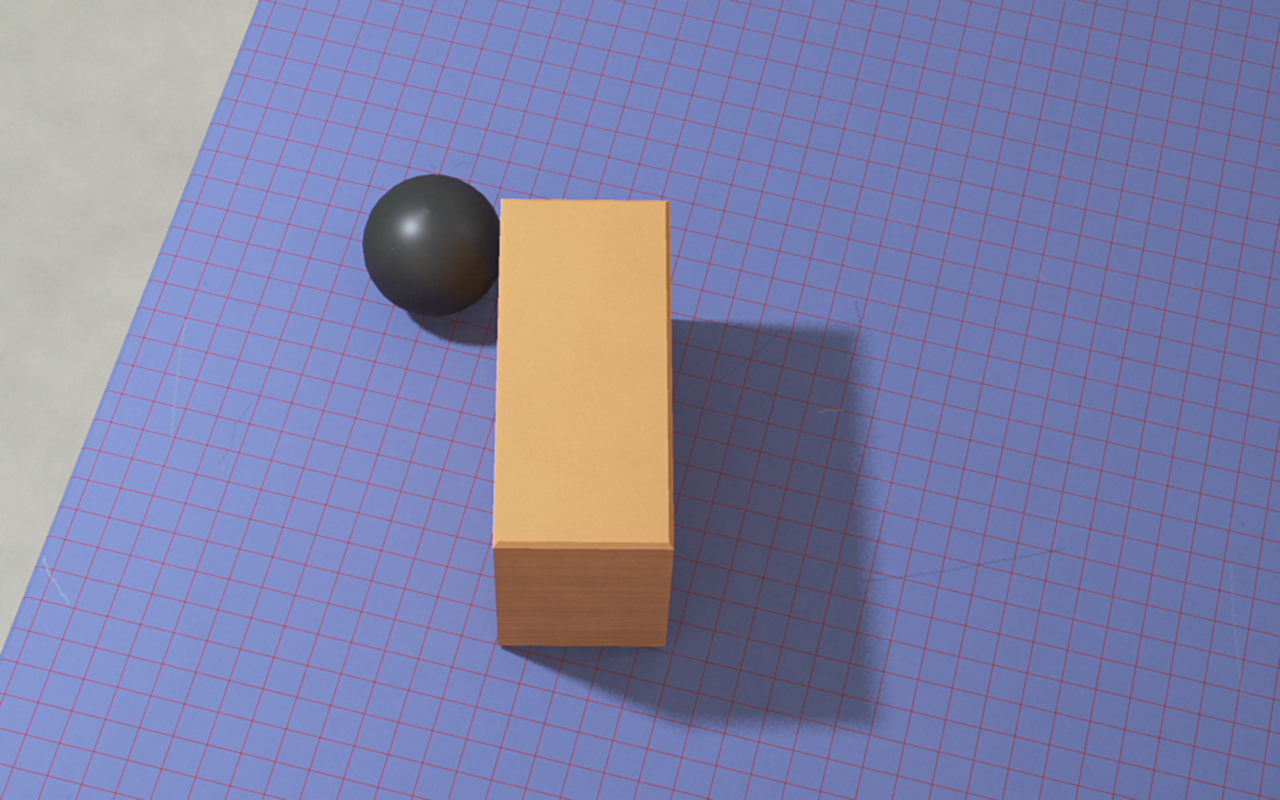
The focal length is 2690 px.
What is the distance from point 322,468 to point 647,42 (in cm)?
18.9

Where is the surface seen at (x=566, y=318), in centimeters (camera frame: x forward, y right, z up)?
(76.7, -2.1, 2.3)

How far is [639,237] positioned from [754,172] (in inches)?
4.17

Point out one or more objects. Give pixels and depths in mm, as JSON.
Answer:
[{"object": "ball", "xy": [432, 245], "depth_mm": 812}]

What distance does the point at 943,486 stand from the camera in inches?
32.41

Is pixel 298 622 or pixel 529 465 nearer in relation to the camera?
pixel 529 465

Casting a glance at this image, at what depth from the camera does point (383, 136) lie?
2.883 ft

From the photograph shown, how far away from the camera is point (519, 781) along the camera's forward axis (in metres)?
0.775

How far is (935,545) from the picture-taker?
0.814 metres

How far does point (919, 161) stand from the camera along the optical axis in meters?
0.879

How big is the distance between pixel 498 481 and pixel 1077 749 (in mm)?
189

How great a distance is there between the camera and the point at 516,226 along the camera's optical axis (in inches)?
30.75

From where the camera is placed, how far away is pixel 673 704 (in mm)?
787

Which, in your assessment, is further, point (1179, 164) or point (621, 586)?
point (1179, 164)

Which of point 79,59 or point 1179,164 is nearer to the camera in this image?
point 1179,164

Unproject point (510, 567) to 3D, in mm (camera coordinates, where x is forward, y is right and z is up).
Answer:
(745, -36, -46)

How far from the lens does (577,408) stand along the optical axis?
753 mm

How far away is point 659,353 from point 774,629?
9.6 cm
